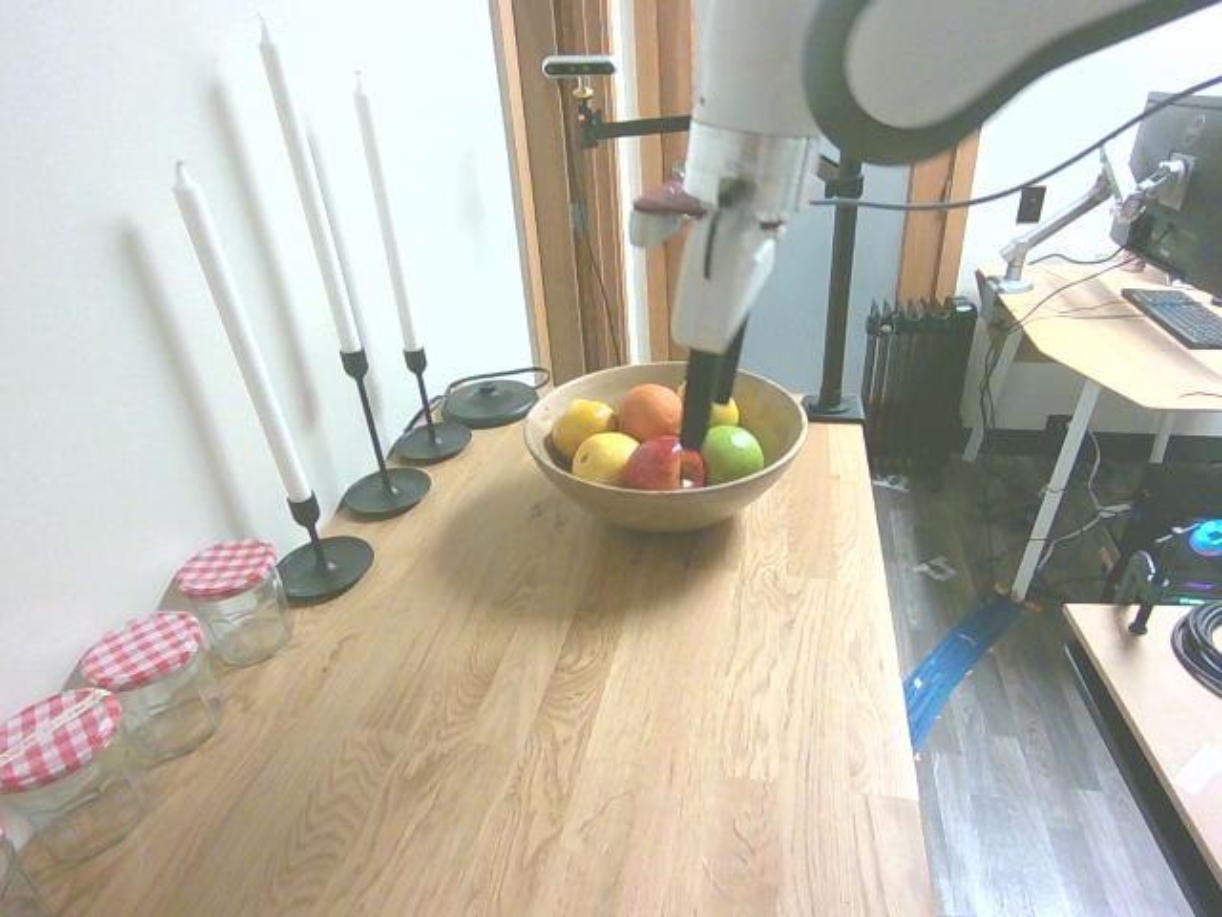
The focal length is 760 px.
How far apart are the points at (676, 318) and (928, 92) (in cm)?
18.2
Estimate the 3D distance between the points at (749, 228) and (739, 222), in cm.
1.0
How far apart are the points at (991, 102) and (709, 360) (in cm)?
22.4
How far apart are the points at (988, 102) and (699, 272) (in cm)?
17.0
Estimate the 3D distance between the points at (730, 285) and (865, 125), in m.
0.12
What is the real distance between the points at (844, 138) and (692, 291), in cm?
12.0
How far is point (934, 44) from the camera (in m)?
0.34
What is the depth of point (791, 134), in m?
0.48
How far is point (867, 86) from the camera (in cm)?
35.9
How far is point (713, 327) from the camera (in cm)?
47.0
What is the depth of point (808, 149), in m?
0.48
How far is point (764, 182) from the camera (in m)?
0.48
